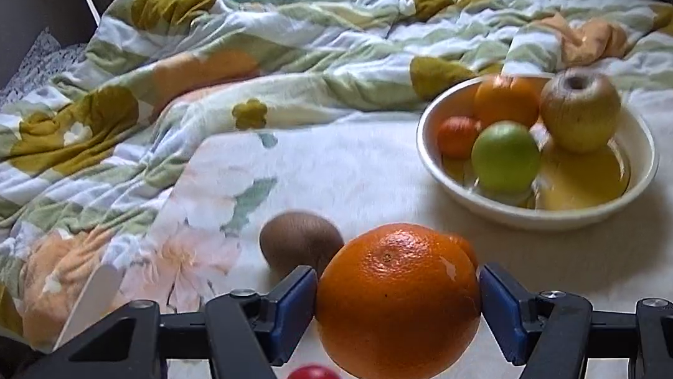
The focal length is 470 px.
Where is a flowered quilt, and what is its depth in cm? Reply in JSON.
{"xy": [61, 185], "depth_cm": 71.7}
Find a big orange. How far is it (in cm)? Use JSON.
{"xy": [397, 298], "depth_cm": 12.3}
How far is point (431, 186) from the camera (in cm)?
37.4
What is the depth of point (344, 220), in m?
0.35
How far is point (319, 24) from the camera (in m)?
1.00
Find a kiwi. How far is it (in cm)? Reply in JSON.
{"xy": [293, 239], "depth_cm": 29.0}
